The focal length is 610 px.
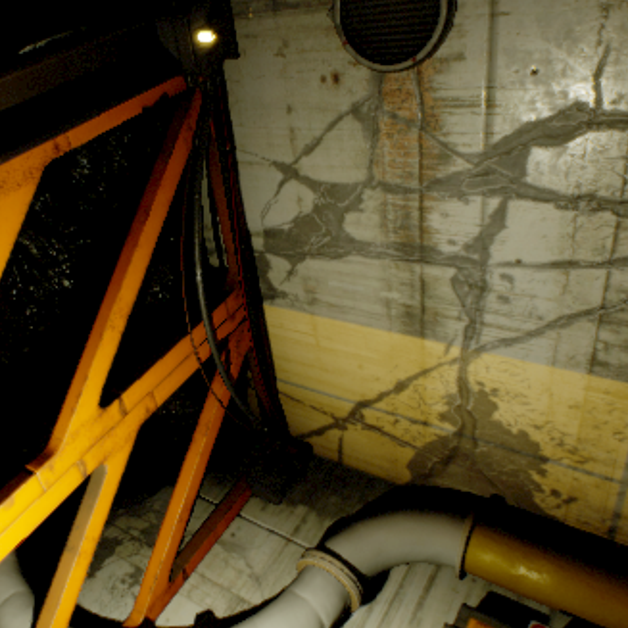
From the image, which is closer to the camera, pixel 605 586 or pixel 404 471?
pixel 605 586

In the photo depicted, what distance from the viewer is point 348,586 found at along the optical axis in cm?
549

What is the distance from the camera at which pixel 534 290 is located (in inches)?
198

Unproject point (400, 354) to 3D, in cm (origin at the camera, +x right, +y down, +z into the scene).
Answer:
(75, 38, 601)

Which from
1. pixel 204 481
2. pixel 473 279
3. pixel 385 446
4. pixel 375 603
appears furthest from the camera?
pixel 204 481

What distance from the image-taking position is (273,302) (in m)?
6.45

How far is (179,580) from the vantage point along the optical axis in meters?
6.15

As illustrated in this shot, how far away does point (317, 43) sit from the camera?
4.70 meters

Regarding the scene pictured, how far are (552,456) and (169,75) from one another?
14.9 feet

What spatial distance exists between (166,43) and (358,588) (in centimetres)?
484

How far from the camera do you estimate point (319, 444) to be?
741cm

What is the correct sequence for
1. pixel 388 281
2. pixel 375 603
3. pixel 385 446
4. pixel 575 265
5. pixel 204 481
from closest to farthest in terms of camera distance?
pixel 575 265 < pixel 388 281 < pixel 375 603 < pixel 385 446 < pixel 204 481

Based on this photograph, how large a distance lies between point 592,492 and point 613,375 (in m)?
1.31

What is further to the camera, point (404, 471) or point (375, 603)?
point (404, 471)

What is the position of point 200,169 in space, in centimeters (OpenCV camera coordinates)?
(-97, -121, 509)

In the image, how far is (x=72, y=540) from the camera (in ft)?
15.8

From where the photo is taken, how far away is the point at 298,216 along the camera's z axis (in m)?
5.67

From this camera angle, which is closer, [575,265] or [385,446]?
[575,265]

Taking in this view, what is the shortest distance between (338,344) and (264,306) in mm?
892

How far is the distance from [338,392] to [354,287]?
1420mm

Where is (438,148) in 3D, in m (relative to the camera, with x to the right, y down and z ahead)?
(0.86, -1.20, 4.74)

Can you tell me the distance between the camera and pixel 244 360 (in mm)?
7114

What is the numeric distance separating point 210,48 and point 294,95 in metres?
0.76
